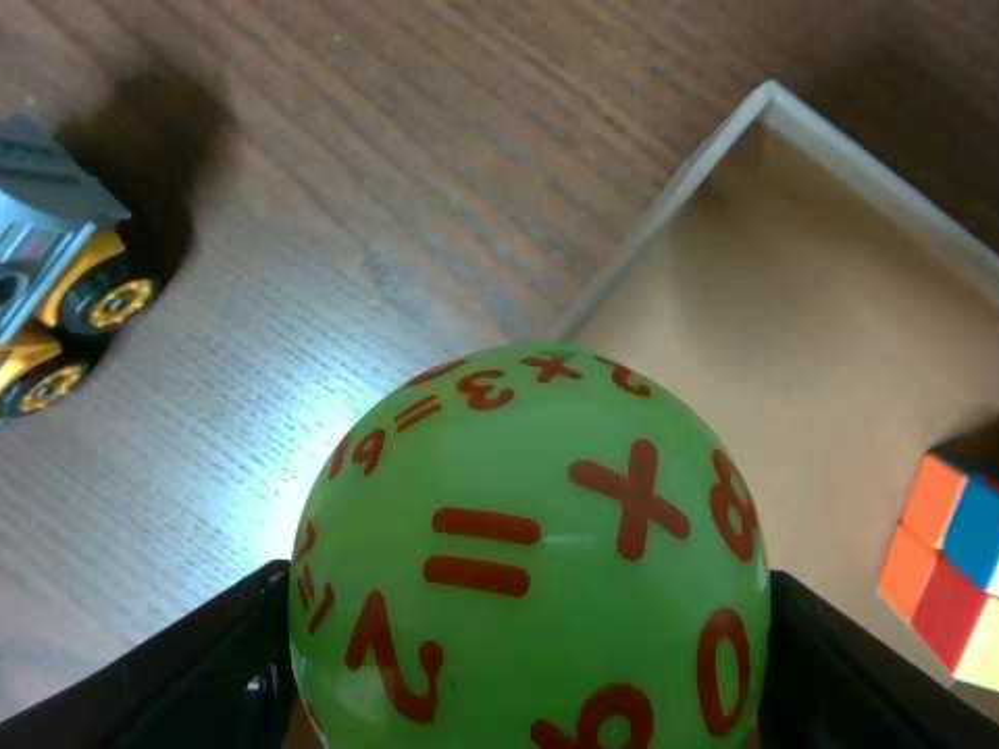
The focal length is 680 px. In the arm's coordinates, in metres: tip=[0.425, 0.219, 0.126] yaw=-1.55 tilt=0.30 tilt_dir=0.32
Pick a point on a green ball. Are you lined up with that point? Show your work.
Green ball: pixel (533, 585)
Going straight down, the gripper lands at: (562, 417)
Gap right in the picture ≈ 0.003 m
Gap up in the picture ≈ 0.017 m (measured in the arm's xy plane; from this camera angle, the point appears below the landing spot)
Picture right, in the arm's axes = (cos(yaw), sin(yaw)) = (cos(-1.55), sin(-1.55)) = (0.021, -1.000)
Picture up, in the arm's axes = (-sin(yaw), cos(yaw)) = (1.000, 0.021)
Move = gap right * picture right + gap up * picture up = 0.003 * (0.021, -1.000) + 0.017 * (1.000, 0.021) = (0.017, -0.003) m
Target = tip + move = (0.425, 0.219) + (0.017, -0.003) = (0.442, 0.216) m
Distance to move = sqrt(0.017^2 + (-0.003)^2) = 0.017 m
Lined up (within 0.02 m)? 0.017 < 0.02, so yes
